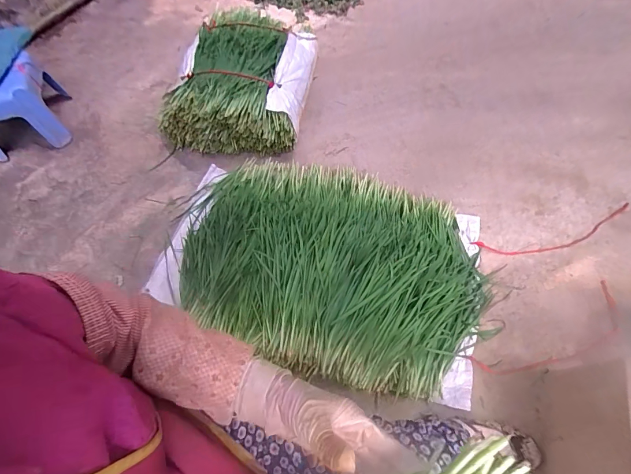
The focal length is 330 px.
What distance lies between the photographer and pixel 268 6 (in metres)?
1.77

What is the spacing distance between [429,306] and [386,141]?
70.8 centimetres

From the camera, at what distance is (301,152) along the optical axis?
1.24m

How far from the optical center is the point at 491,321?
0.89 m

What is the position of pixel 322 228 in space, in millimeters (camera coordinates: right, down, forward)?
(18, -21, 844)

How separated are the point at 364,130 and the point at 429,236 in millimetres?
562

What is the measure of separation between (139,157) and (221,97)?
39.2cm

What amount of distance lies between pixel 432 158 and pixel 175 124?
897 millimetres

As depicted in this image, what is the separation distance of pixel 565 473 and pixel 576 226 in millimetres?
702

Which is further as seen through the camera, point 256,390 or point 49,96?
point 49,96

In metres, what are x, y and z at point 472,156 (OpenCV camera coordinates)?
(0.574, -0.294, 1.221)

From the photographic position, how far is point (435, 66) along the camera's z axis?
148.8 centimetres

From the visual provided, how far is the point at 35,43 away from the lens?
4.511 feet

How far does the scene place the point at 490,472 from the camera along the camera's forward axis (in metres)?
0.24

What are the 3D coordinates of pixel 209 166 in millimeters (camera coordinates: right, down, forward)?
(-369, -244, 1165)

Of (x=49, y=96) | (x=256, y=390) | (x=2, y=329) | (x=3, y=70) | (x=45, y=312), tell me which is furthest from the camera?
(x=49, y=96)

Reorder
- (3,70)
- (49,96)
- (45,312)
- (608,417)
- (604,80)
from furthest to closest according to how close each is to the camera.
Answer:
1. (604,80)
2. (49,96)
3. (3,70)
4. (608,417)
5. (45,312)

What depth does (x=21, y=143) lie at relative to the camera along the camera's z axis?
3.865ft

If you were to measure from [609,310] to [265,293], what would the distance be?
35.87 inches

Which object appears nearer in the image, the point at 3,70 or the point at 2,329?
the point at 2,329

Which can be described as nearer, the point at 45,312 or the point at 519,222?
the point at 45,312

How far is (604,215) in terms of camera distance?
1.04 m

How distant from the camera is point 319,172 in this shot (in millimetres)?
966
